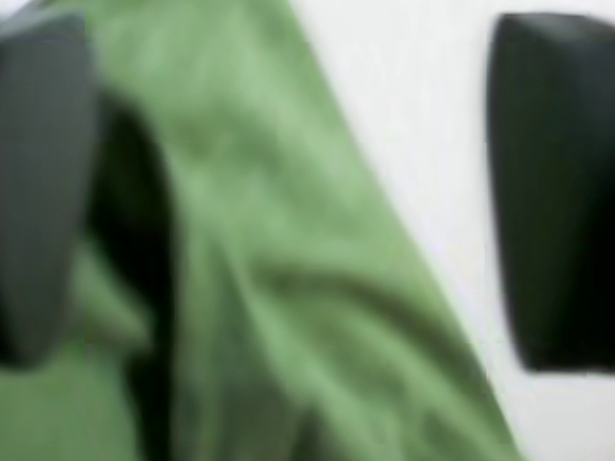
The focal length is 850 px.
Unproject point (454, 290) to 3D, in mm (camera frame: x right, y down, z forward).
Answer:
(65, 26, 387)

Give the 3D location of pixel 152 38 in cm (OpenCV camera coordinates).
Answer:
(-4.8, -6.0, 25.8)

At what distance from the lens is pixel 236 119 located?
0.937 ft

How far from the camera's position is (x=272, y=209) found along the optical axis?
301mm

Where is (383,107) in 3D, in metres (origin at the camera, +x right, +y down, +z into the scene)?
(0.031, -0.051, 0.343)

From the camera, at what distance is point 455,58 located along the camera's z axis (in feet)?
1.254

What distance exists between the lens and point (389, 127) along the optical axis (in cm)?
34.6

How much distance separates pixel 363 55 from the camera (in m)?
0.332

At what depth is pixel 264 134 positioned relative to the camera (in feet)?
0.968

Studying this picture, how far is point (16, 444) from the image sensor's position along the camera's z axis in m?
0.243

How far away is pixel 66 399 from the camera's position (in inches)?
10.02

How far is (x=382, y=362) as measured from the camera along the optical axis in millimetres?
349
